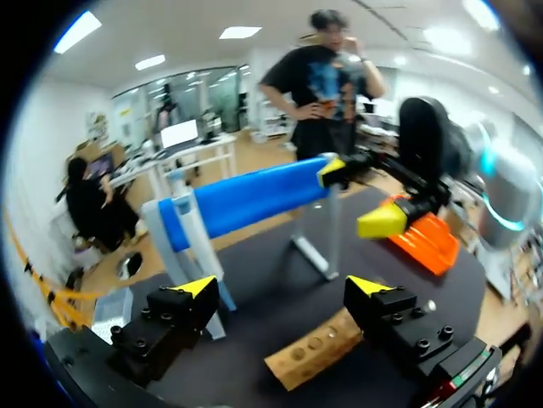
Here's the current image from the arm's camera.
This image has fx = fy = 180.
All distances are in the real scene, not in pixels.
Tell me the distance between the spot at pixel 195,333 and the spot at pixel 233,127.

roughly 6.14 m

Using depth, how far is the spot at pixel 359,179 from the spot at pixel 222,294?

roughly 2.61 m

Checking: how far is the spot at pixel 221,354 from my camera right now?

roughly 0.25 m

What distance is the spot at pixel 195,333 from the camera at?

roughly 0.07 m

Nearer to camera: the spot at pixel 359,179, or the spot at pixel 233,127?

the spot at pixel 359,179

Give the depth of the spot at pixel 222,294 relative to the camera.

roughly 0.24 m

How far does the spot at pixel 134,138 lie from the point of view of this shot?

roughly 3.69 m

